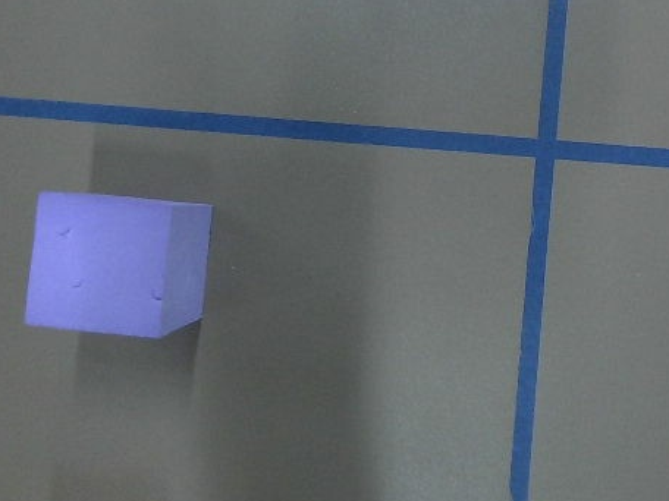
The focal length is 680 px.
In reality, the purple block located at [119, 261] is 79 millimetres wide.
The estimated depth of the purple block located at [119, 261] from the camera is 300 millimetres.
